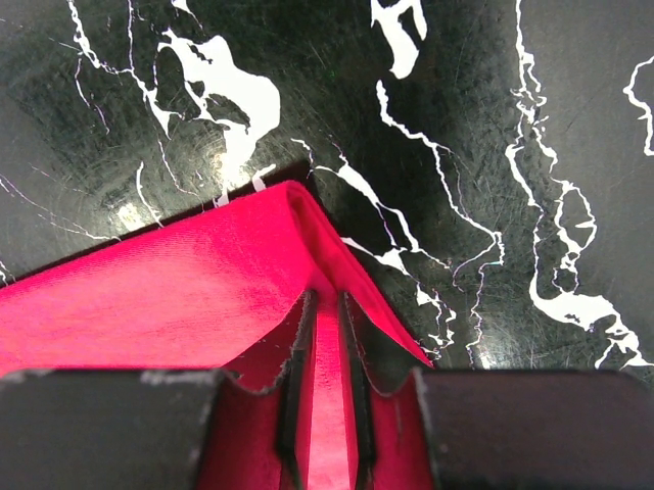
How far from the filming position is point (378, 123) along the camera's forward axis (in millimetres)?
120

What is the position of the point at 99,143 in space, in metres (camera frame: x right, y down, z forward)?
(-0.077, -0.035, 0.132)

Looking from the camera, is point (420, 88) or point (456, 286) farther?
point (456, 286)

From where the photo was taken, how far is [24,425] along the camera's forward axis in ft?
0.103

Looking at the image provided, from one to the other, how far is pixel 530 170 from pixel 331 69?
0.222ft

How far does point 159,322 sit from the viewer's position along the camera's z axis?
16.5 centimetres

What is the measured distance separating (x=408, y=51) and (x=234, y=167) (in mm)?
64

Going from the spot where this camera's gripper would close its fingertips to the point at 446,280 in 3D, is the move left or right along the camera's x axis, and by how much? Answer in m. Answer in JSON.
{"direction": "right", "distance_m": 0.043}

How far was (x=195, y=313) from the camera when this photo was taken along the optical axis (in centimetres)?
16.2

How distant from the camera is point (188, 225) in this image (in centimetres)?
14.2

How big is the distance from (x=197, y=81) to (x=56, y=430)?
11.1cm

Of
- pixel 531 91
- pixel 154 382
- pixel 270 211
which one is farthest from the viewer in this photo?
pixel 270 211

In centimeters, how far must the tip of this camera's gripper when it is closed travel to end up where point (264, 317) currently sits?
2.8

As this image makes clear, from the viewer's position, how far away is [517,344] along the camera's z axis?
15.6cm

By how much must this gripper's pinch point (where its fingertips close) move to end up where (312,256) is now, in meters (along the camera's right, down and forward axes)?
(-0.005, -0.017, -0.006)

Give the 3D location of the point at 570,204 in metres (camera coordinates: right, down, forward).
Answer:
(0.077, -0.014, 0.127)

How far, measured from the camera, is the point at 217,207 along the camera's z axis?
13.9 centimetres

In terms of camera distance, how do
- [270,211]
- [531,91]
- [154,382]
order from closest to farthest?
[154,382]
[531,91]
[270,211]

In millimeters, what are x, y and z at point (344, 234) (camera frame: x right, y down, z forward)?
(5, -5, 140)

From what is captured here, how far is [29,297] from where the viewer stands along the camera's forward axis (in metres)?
0.164

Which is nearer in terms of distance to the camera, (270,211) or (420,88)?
(420,88)

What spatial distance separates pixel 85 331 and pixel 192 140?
0.103 m

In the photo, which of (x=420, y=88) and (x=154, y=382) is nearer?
(x=154, y=382)

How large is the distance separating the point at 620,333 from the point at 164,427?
16.9 centimetres

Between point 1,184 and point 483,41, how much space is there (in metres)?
0.168

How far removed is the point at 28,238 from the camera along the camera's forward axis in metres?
0.154

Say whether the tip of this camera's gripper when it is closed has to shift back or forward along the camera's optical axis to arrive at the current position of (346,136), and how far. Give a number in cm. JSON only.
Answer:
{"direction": "back", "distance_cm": 2.6}
